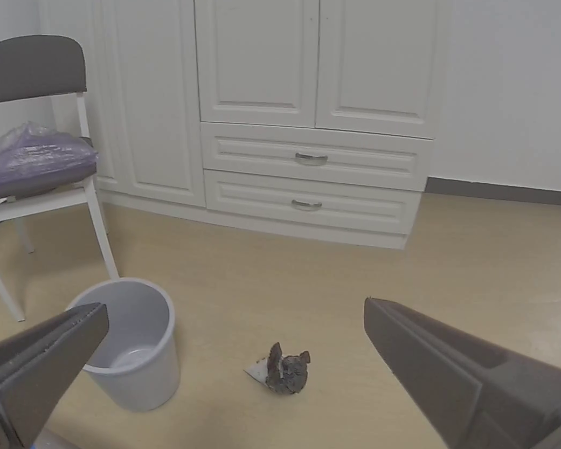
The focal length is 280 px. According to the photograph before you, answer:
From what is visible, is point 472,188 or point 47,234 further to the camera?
point 472,188

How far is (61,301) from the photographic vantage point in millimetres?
724

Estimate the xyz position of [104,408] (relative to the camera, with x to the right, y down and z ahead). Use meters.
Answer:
(-0.372, 0.441, 0.516)

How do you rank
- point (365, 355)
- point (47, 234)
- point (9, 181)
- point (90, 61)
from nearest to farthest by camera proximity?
point (9, 181) → point (365, 355) → point (90, 61) → point (47, 234)

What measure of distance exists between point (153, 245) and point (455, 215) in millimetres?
1393

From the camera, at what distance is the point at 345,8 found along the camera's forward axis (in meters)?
0.652

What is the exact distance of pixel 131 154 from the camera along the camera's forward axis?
102.9cm

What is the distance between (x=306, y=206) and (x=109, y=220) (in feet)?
2.836

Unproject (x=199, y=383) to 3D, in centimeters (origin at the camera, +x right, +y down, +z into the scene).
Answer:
(-17.7, 38.5, 62.0)

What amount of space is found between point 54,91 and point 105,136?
1.157ft

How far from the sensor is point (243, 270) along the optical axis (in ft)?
3.160

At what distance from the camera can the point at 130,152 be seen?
1.025m

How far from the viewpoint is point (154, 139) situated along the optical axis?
3.194 feet

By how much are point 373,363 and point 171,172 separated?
945mm

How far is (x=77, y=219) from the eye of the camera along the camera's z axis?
42.78 inches

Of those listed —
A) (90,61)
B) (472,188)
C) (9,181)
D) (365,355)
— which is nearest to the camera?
(9,181)

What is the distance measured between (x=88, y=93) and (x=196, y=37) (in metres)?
0.560

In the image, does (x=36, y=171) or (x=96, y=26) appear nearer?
(x=36, y=171)

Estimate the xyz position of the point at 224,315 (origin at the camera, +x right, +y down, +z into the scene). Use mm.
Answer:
(-154, 266, 797)

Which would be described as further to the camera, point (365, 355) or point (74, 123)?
point (74, 123)

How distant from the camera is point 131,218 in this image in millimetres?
1152

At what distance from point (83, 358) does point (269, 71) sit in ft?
2.883

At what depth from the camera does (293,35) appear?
713 mm
